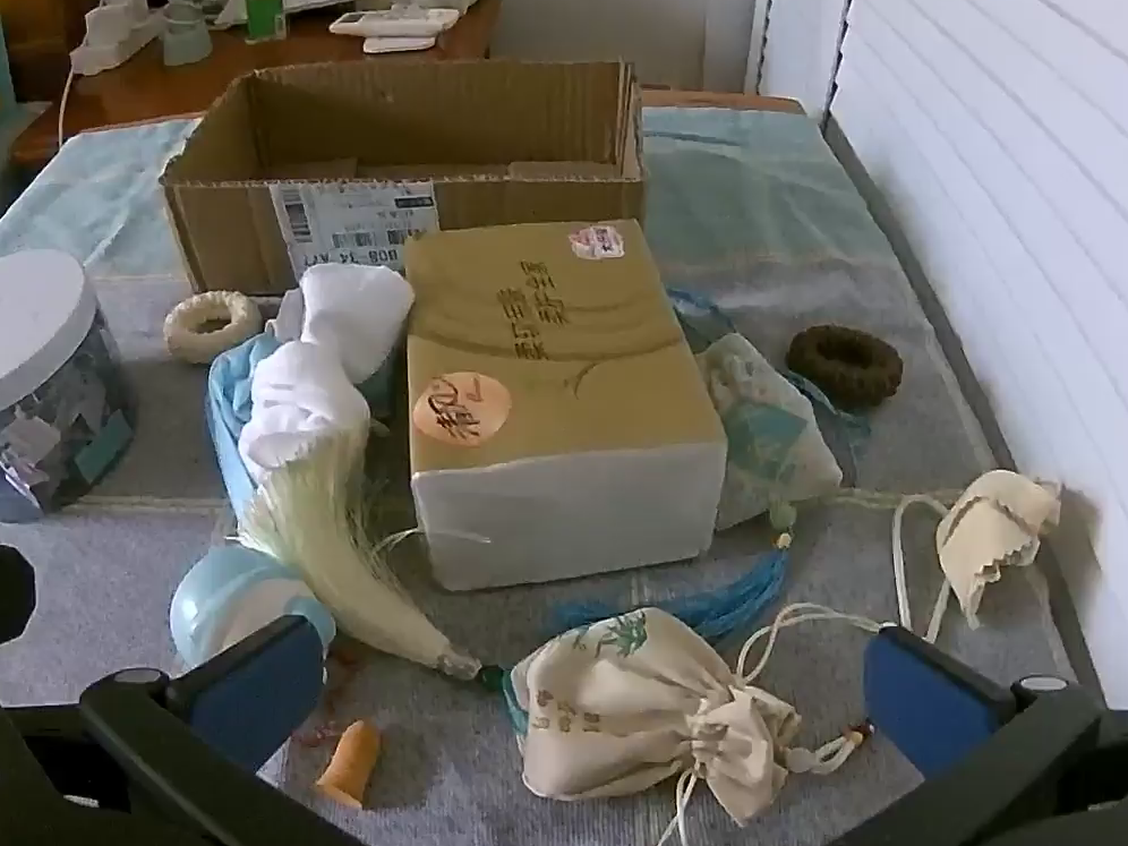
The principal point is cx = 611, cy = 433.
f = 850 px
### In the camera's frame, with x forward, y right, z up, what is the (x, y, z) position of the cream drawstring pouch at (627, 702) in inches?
(8.8, 0.4, -2.9)

